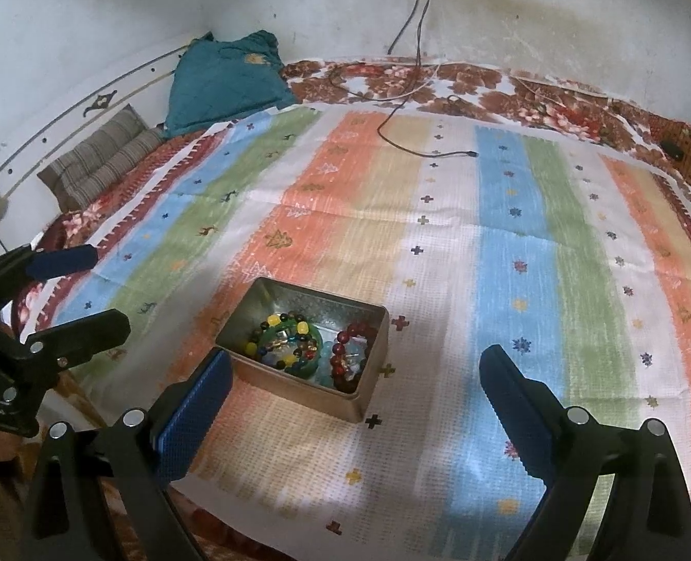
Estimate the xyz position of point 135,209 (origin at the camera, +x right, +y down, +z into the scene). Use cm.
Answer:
(-44.9, -14.4, 55.4)

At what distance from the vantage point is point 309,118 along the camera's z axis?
28.23 inches

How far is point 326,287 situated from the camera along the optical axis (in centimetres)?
38.3

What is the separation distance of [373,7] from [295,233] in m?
0.913

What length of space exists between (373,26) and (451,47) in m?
0.277

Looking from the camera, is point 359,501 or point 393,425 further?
point 393,425

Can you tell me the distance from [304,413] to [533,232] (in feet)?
1.275

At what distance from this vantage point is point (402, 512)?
0.206m

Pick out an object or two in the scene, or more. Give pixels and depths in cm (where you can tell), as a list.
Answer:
- striped cushion [100,160]: 63.9 cm
- dark red bead bracelet [348,348]
- multicoloured bead bracelet [288,335]
- open metal tin [367,392]

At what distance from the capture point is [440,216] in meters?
0.438

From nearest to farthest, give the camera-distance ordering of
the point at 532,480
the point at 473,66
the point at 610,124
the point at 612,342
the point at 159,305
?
the point at 532,480 → the point at 612,342 → the point at 159,305 → the point at 610,124 → the point at 473,66

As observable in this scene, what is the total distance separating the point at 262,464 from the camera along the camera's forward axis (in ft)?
0.794

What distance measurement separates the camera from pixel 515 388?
0.270 ft

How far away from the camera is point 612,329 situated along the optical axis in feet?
0.949

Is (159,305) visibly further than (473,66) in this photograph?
No

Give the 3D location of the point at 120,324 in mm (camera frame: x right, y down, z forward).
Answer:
(-101, 21, 115)

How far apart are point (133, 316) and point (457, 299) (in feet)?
1.399

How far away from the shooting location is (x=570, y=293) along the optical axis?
33.2 cm
